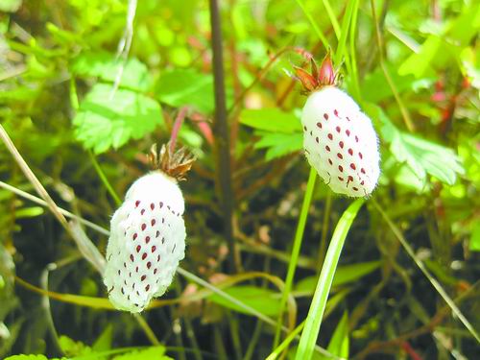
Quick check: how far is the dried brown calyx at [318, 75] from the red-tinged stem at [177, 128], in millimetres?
That's roughly 26 mm.
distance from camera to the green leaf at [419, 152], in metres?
Roughly 0.166 m from the viewpoint.
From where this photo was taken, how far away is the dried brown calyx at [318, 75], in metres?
0.143 m.
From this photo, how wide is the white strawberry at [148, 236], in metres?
Probably around 0.010 m.
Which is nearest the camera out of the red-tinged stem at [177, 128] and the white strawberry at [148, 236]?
The white strawberry is the nearer one.
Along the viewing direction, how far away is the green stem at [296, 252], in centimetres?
Estimated at 15.6 cm.
